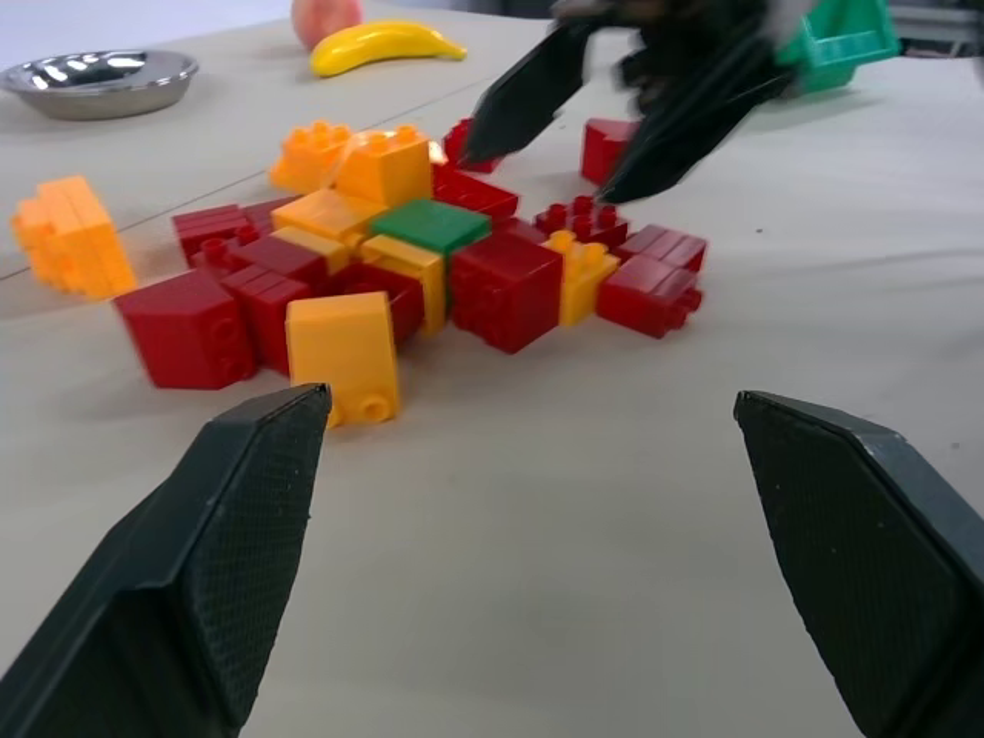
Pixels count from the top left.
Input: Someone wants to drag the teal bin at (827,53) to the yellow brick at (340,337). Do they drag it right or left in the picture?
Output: Left.
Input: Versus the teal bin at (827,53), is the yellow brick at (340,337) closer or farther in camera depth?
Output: Closer.
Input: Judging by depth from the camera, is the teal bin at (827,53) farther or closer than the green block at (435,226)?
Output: Farther.
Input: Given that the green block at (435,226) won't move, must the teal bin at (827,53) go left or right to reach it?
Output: Left.
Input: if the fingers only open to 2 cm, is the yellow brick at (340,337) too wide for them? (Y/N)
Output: Y.
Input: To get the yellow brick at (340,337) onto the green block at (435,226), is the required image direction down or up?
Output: Up.
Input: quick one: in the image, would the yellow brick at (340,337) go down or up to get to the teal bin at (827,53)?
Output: Up.
